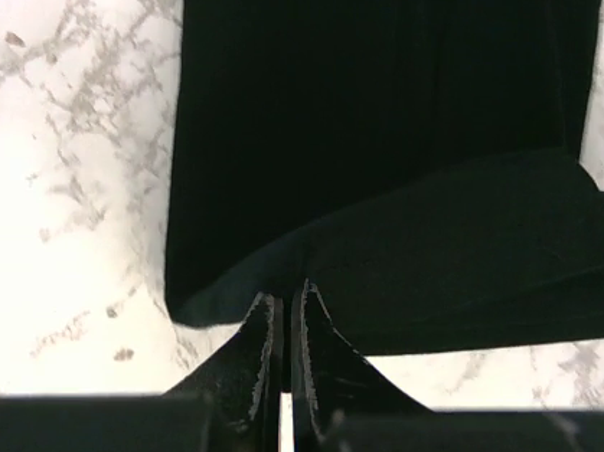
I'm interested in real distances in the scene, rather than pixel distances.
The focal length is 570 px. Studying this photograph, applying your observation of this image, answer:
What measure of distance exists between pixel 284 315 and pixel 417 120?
9.43 inches

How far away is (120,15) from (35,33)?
0.140ft

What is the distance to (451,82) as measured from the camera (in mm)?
336

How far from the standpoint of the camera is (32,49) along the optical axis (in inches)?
10.97

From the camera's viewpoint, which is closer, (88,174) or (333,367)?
(333,367)

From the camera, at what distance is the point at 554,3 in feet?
1.139

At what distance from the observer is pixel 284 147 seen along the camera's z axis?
1.016 feet

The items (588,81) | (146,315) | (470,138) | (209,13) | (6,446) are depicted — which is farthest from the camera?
(588,81)

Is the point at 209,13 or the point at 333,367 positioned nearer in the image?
the point at 333,367

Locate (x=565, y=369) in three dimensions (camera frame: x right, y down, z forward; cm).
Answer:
(18.9, 10.3, 40.4)

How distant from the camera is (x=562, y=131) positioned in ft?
1.169

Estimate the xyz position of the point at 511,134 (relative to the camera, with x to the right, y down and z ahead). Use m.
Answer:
(0.128, -0.056, 0.347)

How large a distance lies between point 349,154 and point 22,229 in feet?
0.590

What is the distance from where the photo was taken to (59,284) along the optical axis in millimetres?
299

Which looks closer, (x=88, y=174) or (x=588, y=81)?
(x=88, y=174)

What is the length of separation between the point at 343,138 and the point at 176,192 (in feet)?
0.319

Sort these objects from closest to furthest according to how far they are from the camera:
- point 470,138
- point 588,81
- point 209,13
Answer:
1. point 209,13
2. point 470,138
3. point 588,81

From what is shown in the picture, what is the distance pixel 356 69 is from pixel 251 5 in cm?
6.8

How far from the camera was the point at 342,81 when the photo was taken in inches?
12.47

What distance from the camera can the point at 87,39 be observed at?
0.935 ft

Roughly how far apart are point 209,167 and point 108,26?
8.8cm

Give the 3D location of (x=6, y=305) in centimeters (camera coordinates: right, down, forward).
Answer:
(-15.6, 4.2, 29.3)

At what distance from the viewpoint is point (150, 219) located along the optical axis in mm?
307
